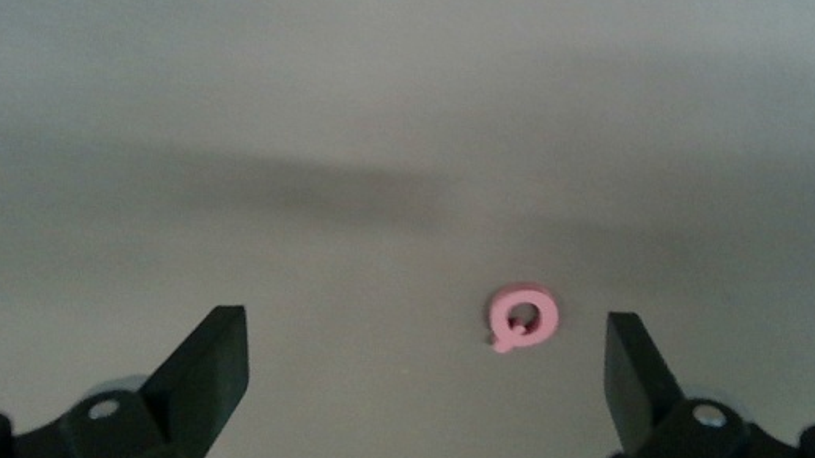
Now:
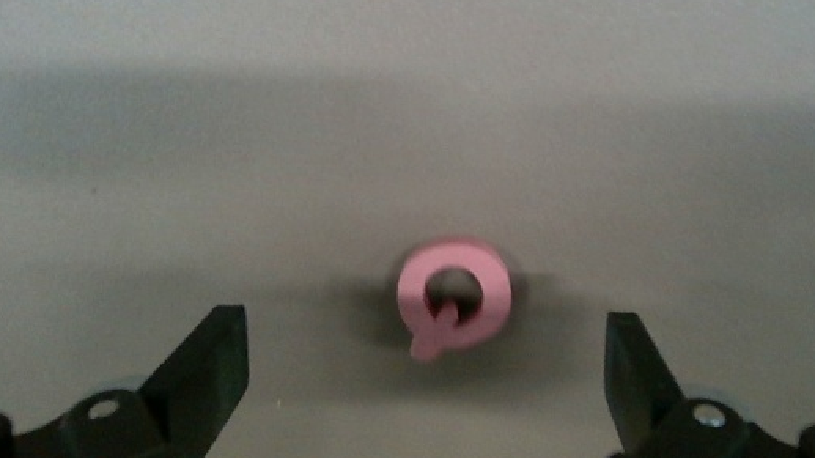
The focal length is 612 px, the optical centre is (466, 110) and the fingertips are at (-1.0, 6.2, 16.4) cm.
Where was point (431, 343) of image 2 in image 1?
[508, 344]
